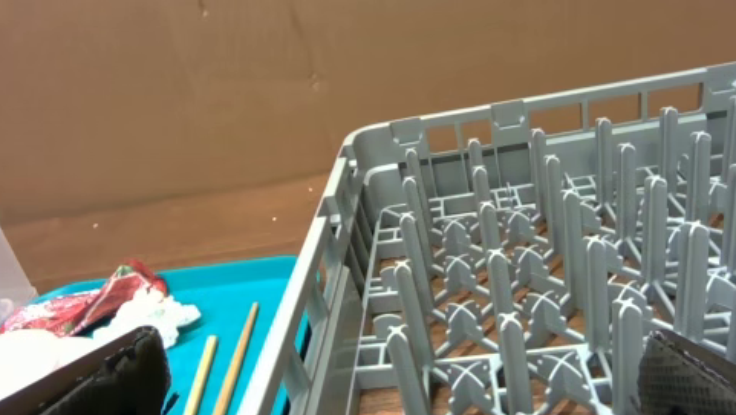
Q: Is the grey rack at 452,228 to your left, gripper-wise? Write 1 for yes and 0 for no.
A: 0
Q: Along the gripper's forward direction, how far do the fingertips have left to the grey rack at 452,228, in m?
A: Approx. 0.284 metres
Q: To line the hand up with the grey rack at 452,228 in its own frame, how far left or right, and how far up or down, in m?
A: 0.040 metres to the right and 0.143 metres down
